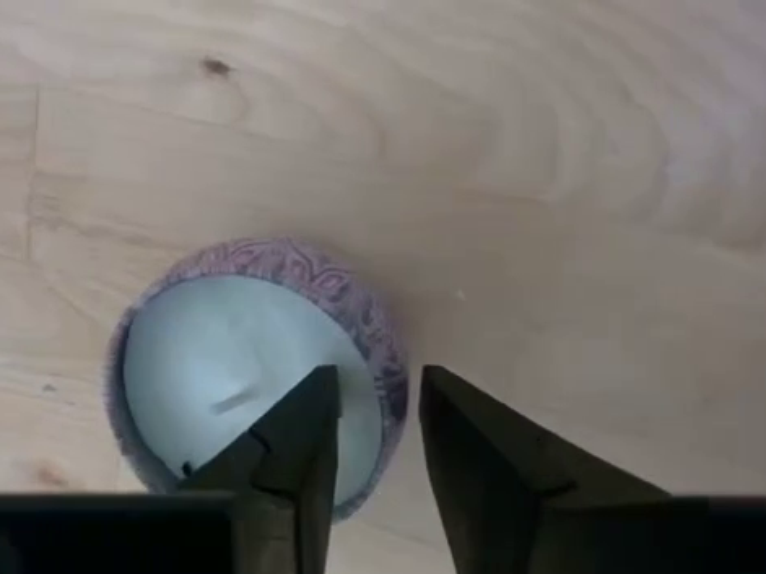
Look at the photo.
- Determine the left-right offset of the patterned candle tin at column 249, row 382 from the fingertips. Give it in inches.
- 1.0 in left
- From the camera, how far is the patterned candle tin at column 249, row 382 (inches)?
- ~4.2 in
